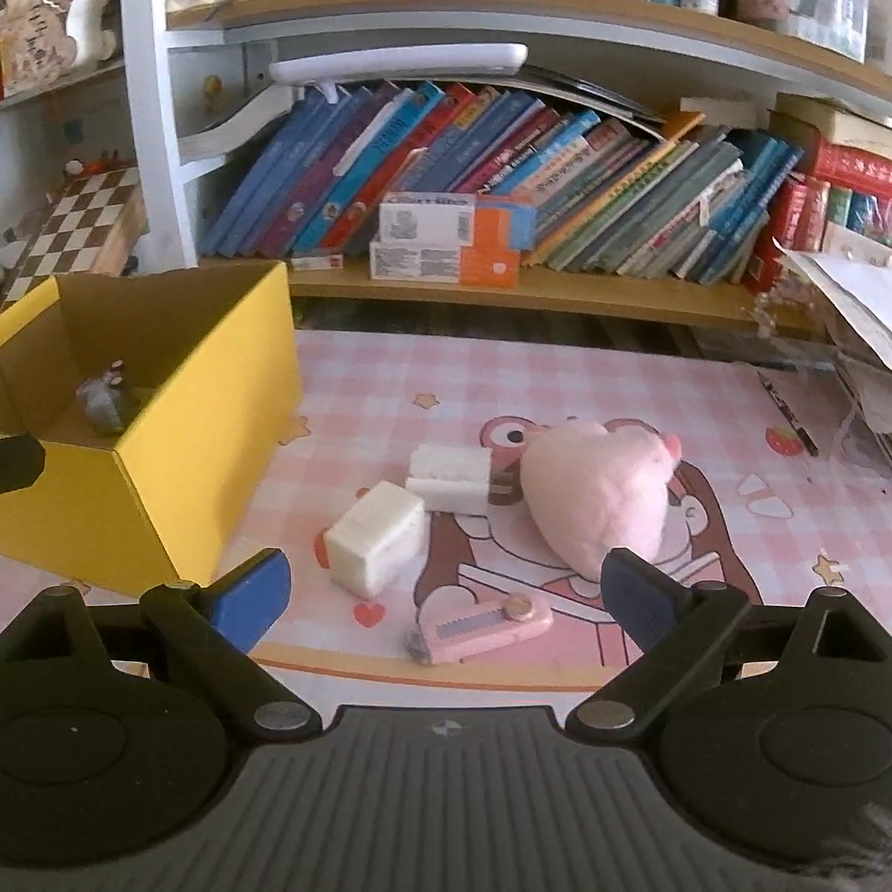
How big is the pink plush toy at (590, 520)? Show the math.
Physical size ~ 8.0 cm
Edge pixels: (582, 575), (605, 429)
Size in the image = sqrt((605 - 582)**2 + (575 - 429)**2) = 148 px
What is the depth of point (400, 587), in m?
0.294
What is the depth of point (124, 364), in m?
0.427
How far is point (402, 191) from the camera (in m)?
0.519
